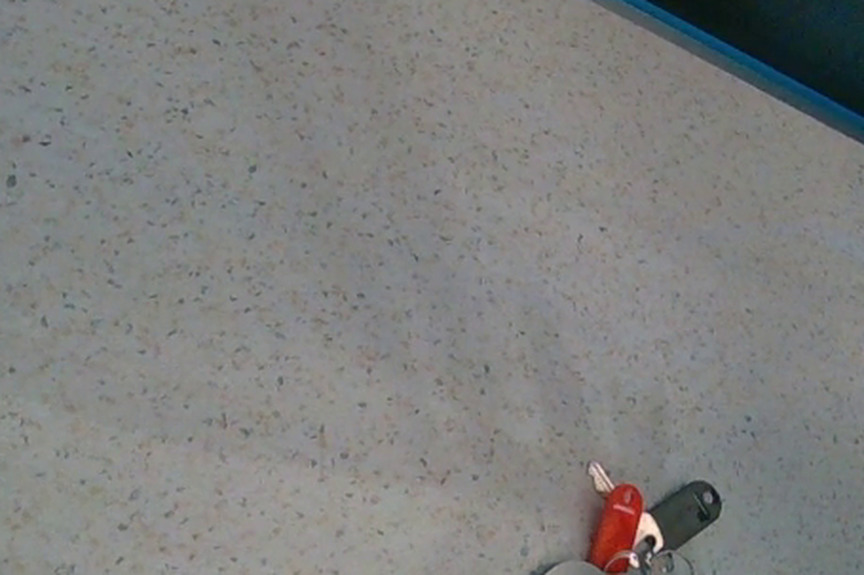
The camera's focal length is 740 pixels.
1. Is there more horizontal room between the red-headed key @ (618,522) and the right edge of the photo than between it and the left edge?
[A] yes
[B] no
B
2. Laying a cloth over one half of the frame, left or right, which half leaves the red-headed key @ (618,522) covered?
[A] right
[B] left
A
